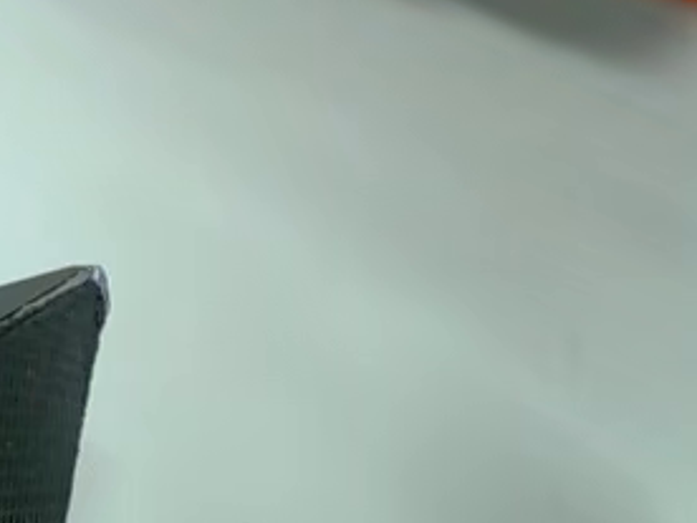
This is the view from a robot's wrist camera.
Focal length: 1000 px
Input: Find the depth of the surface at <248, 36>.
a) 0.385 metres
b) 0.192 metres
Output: b
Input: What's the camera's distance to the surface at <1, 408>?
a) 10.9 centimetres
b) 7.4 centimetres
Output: b
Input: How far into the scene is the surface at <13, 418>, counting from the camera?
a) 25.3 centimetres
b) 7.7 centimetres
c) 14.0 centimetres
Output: b
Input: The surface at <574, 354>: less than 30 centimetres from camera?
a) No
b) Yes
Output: b
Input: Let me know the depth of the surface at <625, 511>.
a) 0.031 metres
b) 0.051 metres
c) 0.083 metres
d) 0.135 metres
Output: d
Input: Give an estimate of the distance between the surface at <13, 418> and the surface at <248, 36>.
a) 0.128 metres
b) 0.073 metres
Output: a
